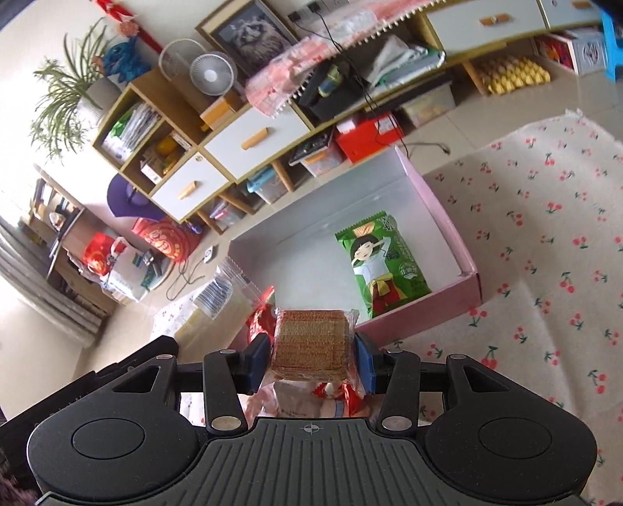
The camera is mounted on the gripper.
Query: Which object, the spot at pixel (193,287) or the cherry-print cloth at (545,234), has more distance to the camera?
Result: The spot at pixel (193,287)
Query: Find the green snack bag and give the pixel.
Result: (379,261)
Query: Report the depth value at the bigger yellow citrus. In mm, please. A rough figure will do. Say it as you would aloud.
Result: Not in view
